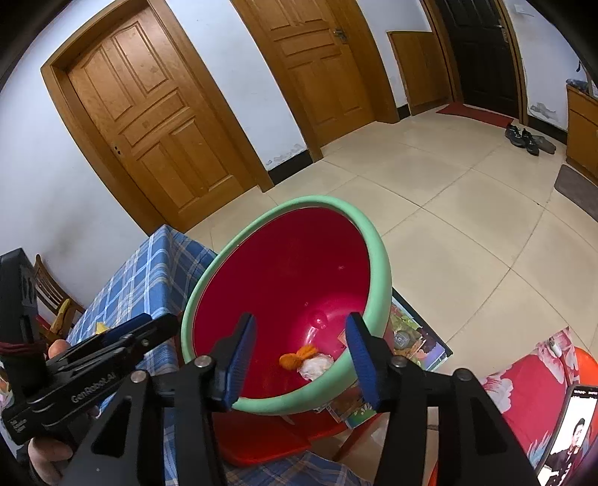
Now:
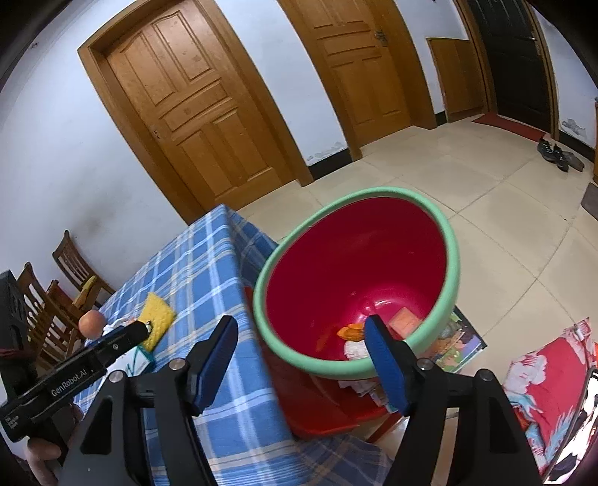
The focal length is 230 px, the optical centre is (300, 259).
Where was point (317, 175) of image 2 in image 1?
[277, 179]
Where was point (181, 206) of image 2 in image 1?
[144, 222]
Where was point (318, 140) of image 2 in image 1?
[277, 143]
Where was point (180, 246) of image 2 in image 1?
[127, 272]
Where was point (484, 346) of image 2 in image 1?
[449, 353]
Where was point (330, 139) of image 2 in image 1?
[289, 142]
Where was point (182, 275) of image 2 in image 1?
[125, 303]
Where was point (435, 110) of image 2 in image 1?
[398, 104]
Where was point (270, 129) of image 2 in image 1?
[228, 136]
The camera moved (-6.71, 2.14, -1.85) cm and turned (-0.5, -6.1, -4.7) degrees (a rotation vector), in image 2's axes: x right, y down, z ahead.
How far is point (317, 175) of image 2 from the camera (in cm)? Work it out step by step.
In image 1: (277, 179)
Lens distortion: small
Corrected for the turn = (277, 179) rotated by (0.5, 6.1, 4.7) degrees = (308, 176)
Shift in x = 308 - 317 = -9 px, too small to triangulate
Depth ~ 162.4 cm
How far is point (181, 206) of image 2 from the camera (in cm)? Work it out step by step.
In image 1: (144, 222)
Lens distortion: too large to triangulate
Depth ~ 147.4 cm
